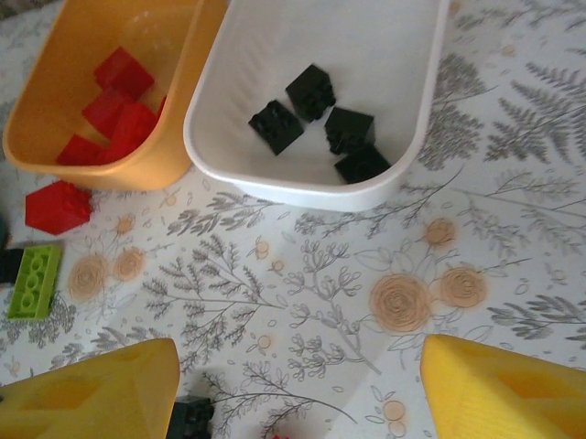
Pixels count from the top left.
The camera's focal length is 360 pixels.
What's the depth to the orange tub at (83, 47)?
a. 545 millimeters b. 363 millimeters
b

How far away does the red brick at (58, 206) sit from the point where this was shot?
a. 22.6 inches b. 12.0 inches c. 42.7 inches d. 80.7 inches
b

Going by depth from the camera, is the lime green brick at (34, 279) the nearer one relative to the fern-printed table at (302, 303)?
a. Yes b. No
b

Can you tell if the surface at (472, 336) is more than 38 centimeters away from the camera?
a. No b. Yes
a

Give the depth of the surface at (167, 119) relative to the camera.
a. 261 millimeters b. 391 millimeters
a

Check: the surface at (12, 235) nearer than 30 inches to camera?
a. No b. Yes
b

